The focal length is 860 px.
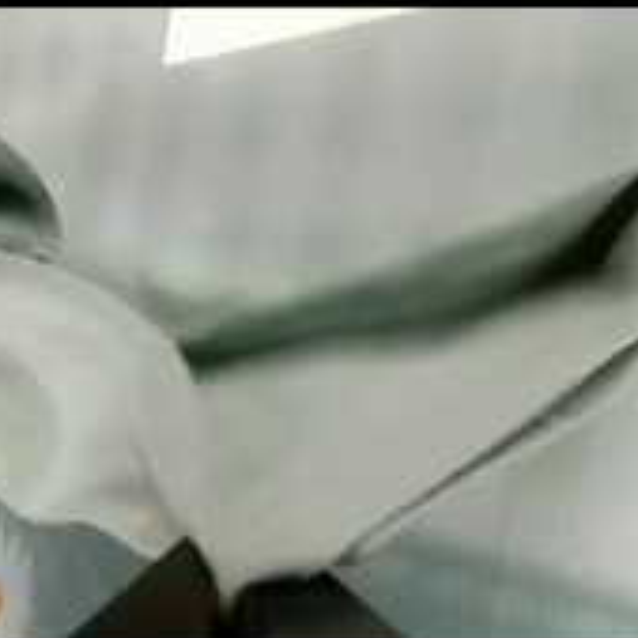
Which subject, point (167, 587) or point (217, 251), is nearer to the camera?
point (167, 587)

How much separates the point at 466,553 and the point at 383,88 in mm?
269

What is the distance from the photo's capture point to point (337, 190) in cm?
53.2

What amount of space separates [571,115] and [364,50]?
14.2cm

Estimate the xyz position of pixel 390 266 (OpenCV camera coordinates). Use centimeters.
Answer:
(4.0, -3.0, 50.3)

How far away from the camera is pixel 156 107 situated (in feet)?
2.086

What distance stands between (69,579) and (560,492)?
35.1 centimetres

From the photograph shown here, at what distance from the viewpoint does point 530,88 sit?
18.56 inches

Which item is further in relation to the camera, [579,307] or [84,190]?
[84,190]

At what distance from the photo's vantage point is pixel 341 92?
54.2 centimetres

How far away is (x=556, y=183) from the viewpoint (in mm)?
457

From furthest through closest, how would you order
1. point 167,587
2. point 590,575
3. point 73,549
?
point 73,549
point 590,575
point 167,587

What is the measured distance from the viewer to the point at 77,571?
594 millimetres

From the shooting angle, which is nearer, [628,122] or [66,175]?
[628,122]

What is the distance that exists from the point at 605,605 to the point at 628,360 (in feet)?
0.385

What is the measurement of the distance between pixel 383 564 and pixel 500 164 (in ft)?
0.736

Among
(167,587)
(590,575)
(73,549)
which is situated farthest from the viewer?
(73,549)

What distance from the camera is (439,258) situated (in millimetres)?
489

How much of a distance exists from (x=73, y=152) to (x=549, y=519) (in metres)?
0.454

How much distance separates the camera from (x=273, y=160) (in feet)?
1.848

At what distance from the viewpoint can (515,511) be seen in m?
0.447

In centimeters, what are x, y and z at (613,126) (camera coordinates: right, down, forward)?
(14.1, -9.2, 44.5)

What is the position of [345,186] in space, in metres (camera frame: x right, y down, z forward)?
(0.015, -0.079, 0.529)
